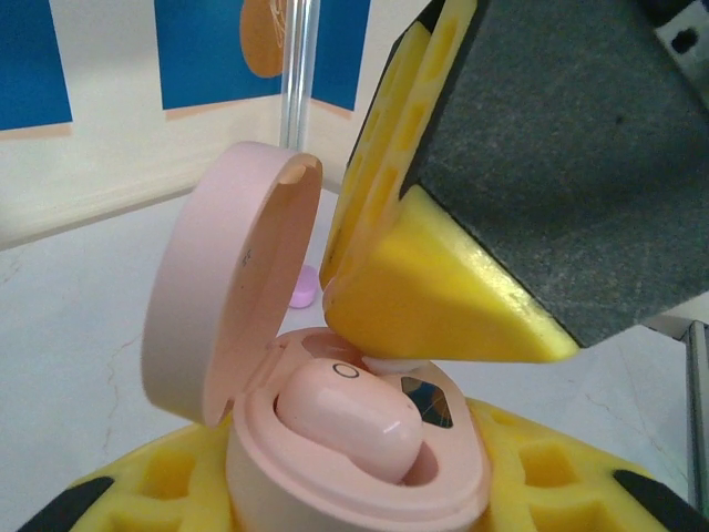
### Is the seated pink earbud near (x=349, y=415) set back farther from the camera than point (x=12, y=293)? True or false?
False.

### Is point (x=279, y=279) more in the foreground than point (x=196, y=104)? True or false?
True.

### Straight-line distance, point (x=384, y=243) to the seated pink earbud near (x=349, y=415) in centimetres?
About 2.3 cm.

### Is point (x=19, y=370) or point (x=384, y=243) the nearer one?
Point (x=384, y=243).

### Measure the straight-line distance from point (x=425, y=348) to point (x=19, y=370). [centimetres]
About 42.5 cm.

